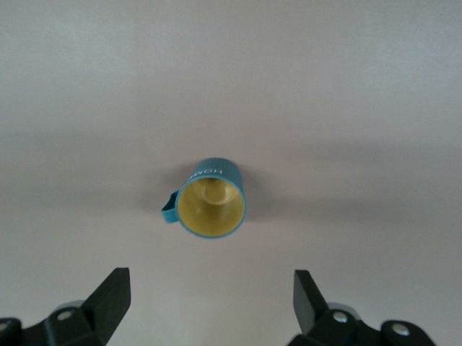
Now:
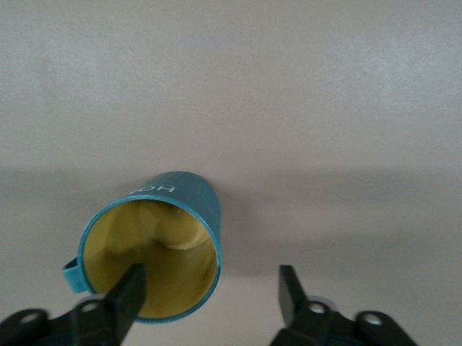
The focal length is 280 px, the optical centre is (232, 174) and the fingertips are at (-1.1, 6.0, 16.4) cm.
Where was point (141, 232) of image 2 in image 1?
[196, 196]
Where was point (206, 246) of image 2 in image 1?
[233, 202]
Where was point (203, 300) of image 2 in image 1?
[235, 228]
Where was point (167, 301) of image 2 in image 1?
[215, 229]
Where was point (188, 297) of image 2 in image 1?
[227, 227]
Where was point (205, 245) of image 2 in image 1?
[233, 201]
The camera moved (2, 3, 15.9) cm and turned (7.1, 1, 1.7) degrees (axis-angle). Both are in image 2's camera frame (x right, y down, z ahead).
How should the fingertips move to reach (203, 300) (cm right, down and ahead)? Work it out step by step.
In image 1: (235, 228)
Lens distortion: small
With the camera's turn undone = (235, 228) rotated by (-7.1, -1, -1.7) degrees = (232, 265)
Shift in y = 265 - 300 = -35 px
Pixels from centre = 265 - 174 = 91 px
Depth = (focal length * move down - pixels from centre * move ahead) / shift = (280 * 3 - 91 * 15.9) / (-35) = (840 - 1446.9) / (-35) = -606.9 / (-35) = 17.3 cm
Right of the camera = (x - centre x) * depth / focal length = (203 - 232) * 17.3 / 280 = -1.8 cm
Down from the camera = (y - centre y) * depth / focal length = (300 - 174) * 17.3 / 280 = 7.8 cm
From the fingertips = (right, down, depth) - fingertips = (-1.8, 7.8, 17.3) - (-1.1, 6.0, 16.4) = (-0.7, 1.8, 0.9) cm
Between the fingers? no
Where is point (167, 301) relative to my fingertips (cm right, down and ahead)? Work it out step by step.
In image 1: (215, 229)
Lens distortion: small
With the camera's turn undone = (215, 229) rotated by (-7.1, -1, -1.7) degrees = (212, 267)
Shift in x = 212 - 167 = 45 px
Pixels from centre = 212 - 232 = -20 px
Depth = (focal length * move right - pixels from centre * move ahead) / shift = (280 * 2 - (-20) * 15.9) / 45 = (560 - (-318)) / 45 = 878 / 45 = 19.5 cm
Right of the camera ~ -4.6 cm
Down from the camera ~ 9.0 cm
From the fingertips = (right, down, depth) - fingertips = (-4.6, 9.0, 19.5) - (-1.1, 6.0, 16.4) = (-3.5, 3.0, 3.1) cm
Between the fingers? no
